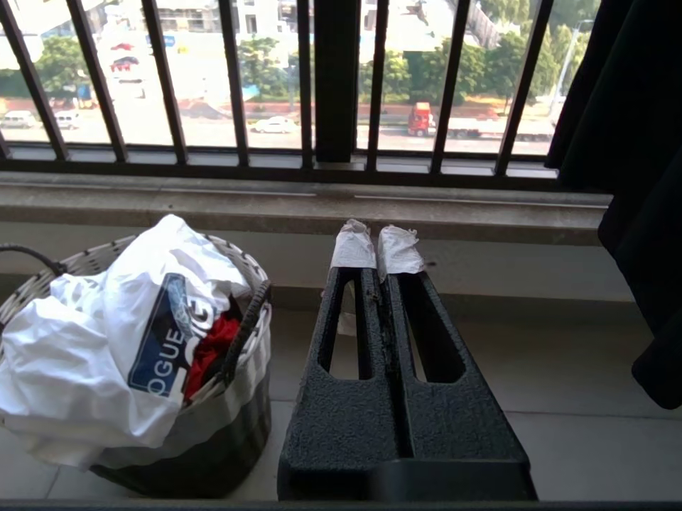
Along the viewing direction, how far away is the spot at pixel (298, 107)?
A: 54cm
B: 153cm
C: 91cm
Answer: C
Along the viewing direction, how far away is the spot at pixel (127, 336)?
A: 28cm
B: 48cm
Answer: B
Along the viewing direction, how far away is the spot at pixel (177, 299)?
A: 51cm
B: 141cm
C: 85cm
Answer: A
Along the viewing direction, how far away is the spot at pixel (24, 175)?
A: 167cm
B: 96cm
Answer: B
Along the viewing direction, how far away is the spot at pixel (272, 464)?
A: 47cm
B: 142cm
C: 82cm
D: 27cm
Answer: C
Along the viewing direction, how far away is the spot at pixel (152, 331)?
A: 48cm
B: 11cm
C: 101cm
D: 23cm
Answer: A
Range to the spot at pixel (592, 263)?
A: 184cm
B: 358cm
C: 95cm
Answer: C
Please determine how far apart the spot at pixel (592, 263) and the spot at pixel (272, 464) are.
A: 433cm
B: 240cm
C: 74cm
D: 133cm
Answer: C
